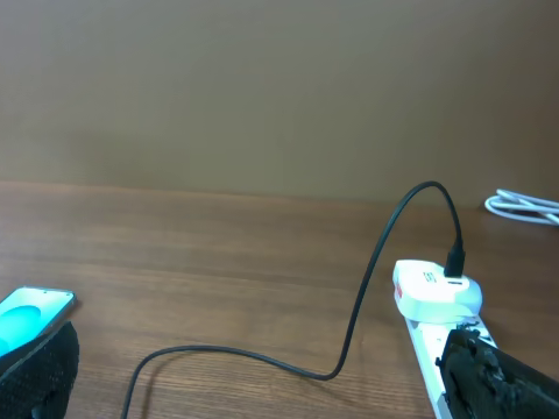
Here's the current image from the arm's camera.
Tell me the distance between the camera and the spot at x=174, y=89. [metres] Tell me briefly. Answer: Around 0.573 metres.
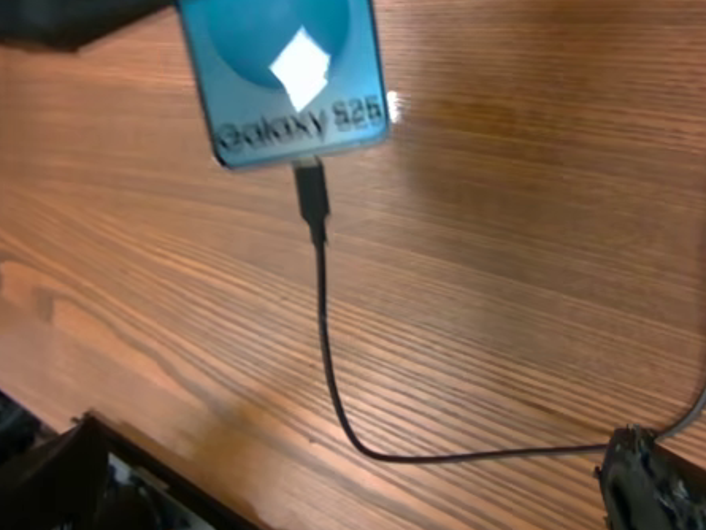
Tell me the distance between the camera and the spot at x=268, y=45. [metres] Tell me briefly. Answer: Around 0.180 metres.
